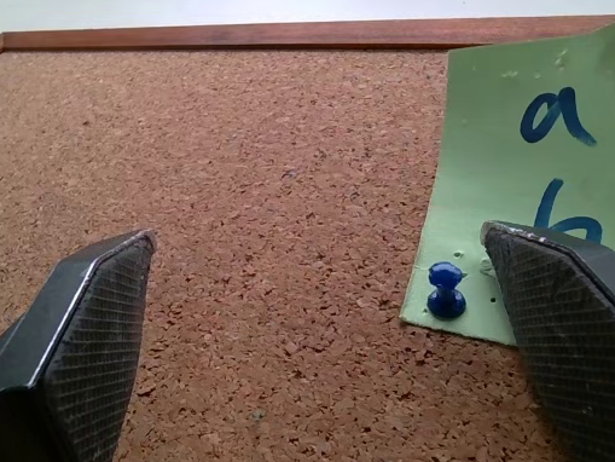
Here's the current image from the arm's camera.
Question: Would you say the spot at pixel <51, 350> is behind the light-green note at <549, 165>, depth-wise, from the camera's view?
Answer: Nope.

Question: What's farther from the viewpoint: the spot at pixel <543, 408> or the spot at pixel <87, 191>?
Answer: spot at pixel <87, 191>

Question: Tell me the distance from the viewpoint to the blue pushpin at <446, 292>. Give it in inches.
Answer: 4.0

